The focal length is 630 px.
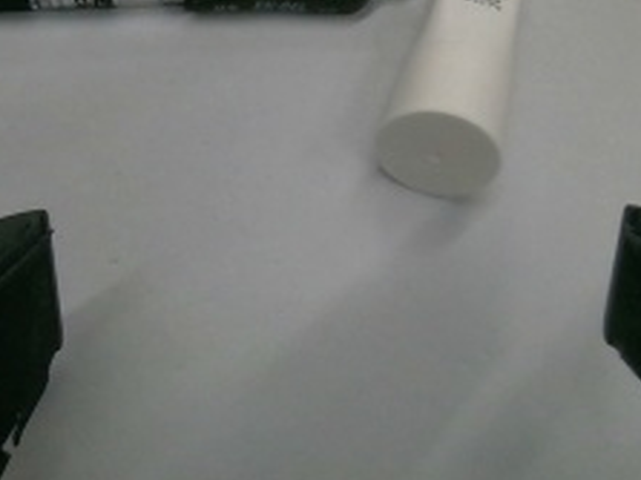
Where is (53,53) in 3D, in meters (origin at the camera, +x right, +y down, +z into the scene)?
(-0.062, -0.043, 0.137)

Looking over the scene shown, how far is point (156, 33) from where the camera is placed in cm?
14.5

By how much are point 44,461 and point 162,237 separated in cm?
4.4

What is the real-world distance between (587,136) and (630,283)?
7.6 cm

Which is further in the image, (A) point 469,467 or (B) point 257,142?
(B) point 257,142

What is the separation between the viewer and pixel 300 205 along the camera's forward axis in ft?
0.428

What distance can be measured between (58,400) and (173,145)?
0.057 metres

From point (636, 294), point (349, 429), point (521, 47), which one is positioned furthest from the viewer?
point (521, 47)

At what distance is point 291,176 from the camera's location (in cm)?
13.4

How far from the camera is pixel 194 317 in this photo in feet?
0.377

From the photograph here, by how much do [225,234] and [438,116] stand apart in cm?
4.7

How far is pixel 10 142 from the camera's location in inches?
4.88

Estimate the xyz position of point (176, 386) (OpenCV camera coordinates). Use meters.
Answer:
(-0.025, 0.025, 0.109)

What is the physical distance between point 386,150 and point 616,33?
92mm

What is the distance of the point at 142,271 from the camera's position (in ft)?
0.383

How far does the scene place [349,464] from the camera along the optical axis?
10.9 cm

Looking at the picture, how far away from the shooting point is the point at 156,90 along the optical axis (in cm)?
13.7

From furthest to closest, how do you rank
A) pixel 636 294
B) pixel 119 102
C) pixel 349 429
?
pixel 119 102, pixel 349 429, pixel 636 294

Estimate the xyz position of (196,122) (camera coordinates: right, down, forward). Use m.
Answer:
(-0.028, -0.026, 0.136)

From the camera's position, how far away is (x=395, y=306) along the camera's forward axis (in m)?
0.124

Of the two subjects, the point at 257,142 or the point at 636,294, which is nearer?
the point at 636,294

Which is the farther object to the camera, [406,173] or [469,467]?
[406,173]
